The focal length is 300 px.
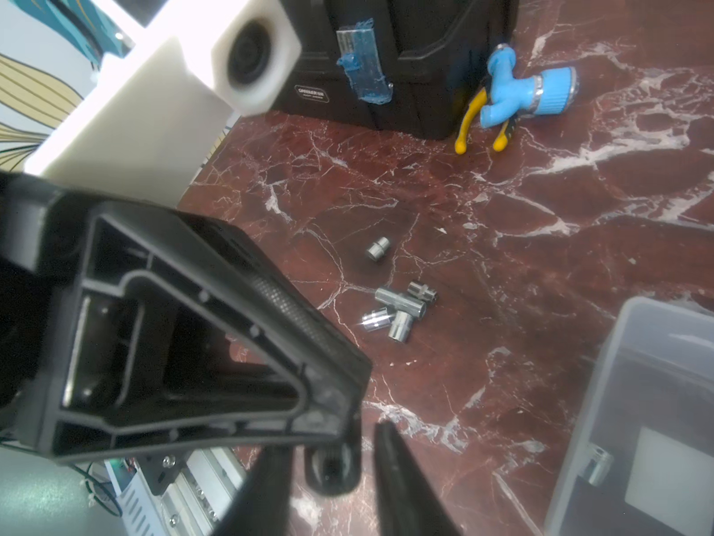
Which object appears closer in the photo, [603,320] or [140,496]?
[603,320]

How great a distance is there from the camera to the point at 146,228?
7.3 cm

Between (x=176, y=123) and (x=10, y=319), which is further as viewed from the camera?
(x=176, y=123)

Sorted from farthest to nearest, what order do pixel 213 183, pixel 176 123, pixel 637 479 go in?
pixel 213 183, pixel 637 479, pixel 176 123

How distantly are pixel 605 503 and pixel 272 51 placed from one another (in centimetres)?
29.7

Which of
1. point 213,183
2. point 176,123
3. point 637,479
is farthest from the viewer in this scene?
point 213,183

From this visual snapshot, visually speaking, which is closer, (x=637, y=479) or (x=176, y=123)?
(x=176, y=123)

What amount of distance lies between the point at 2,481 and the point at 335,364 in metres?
0.674

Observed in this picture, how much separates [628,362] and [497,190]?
0.168 meters

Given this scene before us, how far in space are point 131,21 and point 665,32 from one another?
461 millimetres

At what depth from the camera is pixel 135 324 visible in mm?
79

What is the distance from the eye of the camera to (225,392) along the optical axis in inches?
3.59

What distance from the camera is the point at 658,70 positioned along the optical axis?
30.8 cm

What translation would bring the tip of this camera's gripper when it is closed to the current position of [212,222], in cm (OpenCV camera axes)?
(-4.4, -6.4, 0.7)

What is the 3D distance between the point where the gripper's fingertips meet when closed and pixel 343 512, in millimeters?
211

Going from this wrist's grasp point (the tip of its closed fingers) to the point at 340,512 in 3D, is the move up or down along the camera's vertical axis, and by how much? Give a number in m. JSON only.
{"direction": "down", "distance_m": 0.141}

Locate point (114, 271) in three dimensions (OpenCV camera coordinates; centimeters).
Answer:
(-6.4, 0.1, 7.3)

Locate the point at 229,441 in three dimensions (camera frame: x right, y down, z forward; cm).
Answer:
(-3.5, 4.4, 8.1)

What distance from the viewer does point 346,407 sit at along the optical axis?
8.2 centimetres

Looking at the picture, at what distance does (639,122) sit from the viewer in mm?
295

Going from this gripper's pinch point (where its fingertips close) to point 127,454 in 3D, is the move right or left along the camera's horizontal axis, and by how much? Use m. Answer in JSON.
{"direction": "left", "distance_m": 0.054}

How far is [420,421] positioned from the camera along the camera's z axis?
0.261 meters

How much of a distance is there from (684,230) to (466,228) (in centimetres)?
15.2

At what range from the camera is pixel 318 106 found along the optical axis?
438 millimetres

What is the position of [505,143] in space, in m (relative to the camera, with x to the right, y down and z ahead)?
(0.150, -0.119, 0.322)

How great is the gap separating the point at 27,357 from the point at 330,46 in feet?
1.115

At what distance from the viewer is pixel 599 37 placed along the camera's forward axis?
1.135 ft
